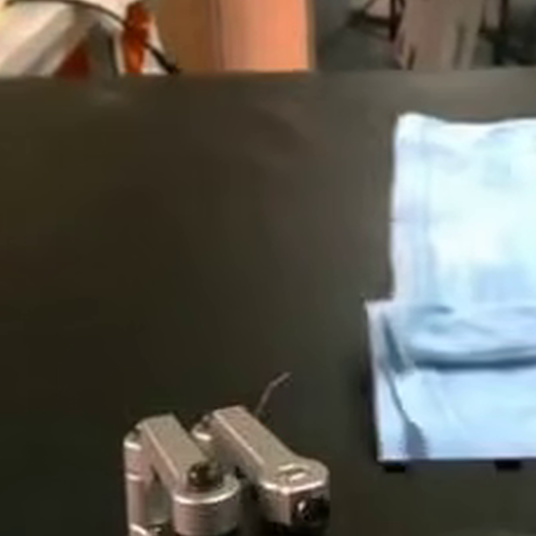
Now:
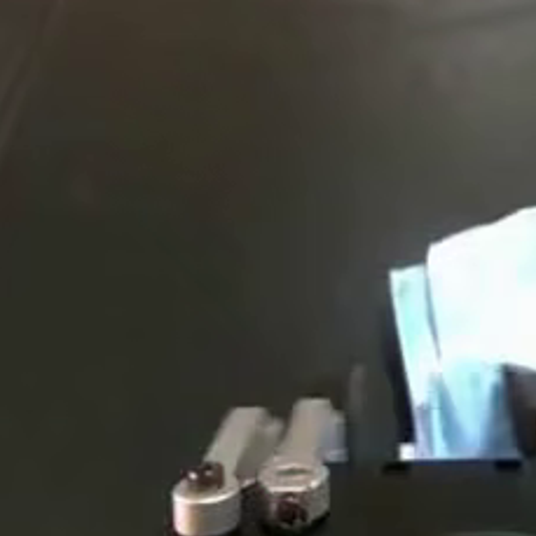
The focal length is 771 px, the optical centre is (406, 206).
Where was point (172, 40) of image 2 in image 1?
[21, 161]
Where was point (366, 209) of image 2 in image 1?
[151, 348]
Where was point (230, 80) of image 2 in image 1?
[63, 204]
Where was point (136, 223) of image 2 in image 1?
out of view
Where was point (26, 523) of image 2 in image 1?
out of view
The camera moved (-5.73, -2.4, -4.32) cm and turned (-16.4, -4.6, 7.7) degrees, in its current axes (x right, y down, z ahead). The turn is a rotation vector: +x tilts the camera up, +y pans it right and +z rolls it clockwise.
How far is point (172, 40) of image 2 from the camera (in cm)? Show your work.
Match in image 1: (21, 161)
Lens distortion: small
Corrected for the turn = (21, 161) rotated by (16.4, 4.6, -7.7) degrees = (62, -14)
Shift in x = 62 - 172 = -110 px
Pixels from centre = 62 - 406 = -344 px
Depth = (focal length · move right - pixels from centre · move ahead) / shift = (771 · (-5.73) - (-344) · (-4.32)) / (-110) = (-4417.83 - 1486.08) / (-110) = -5903.91 / (-110) = 53.7 cm
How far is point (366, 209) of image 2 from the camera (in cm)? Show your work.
Match in image 1: (151, 348)
Lens distortion: small
Corrected for the turn = (151, 348) rotated by (16.4, 4.6, -7.7) degrees = (228, 153)
Shift in x = 228 - 366 = -138 px
Pixels from centre = 228 - 406 = -178 px
Depth = (focal length · move right - pixels from centre · move ahead) / shift = (771 · (-5.73) - (-178) · (-4.32)) / (-138) = (-4417.83 - 768.96) / (-138) = -5186.79 / (-138) = 37.6 cm
